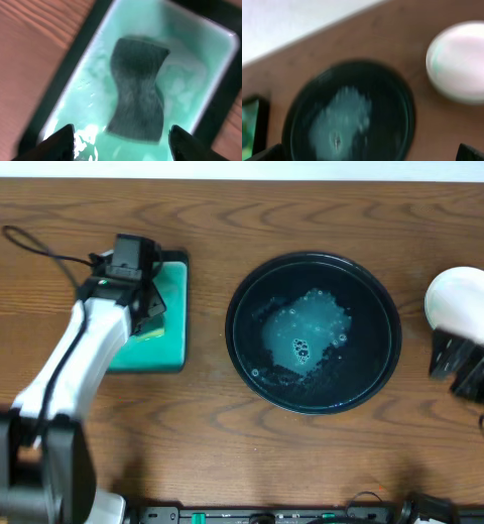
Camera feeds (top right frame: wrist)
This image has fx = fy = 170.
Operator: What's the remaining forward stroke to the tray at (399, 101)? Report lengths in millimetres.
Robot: around 294 millimeters
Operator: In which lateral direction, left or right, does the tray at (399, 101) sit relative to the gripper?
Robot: right
